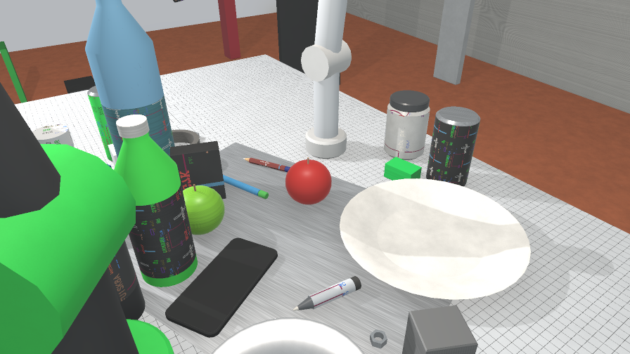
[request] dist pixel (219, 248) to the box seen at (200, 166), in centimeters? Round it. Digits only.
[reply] 13
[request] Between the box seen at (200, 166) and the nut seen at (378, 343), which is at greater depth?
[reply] box
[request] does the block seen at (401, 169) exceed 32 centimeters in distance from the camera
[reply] Yes
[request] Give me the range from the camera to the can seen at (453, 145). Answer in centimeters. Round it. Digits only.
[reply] 65
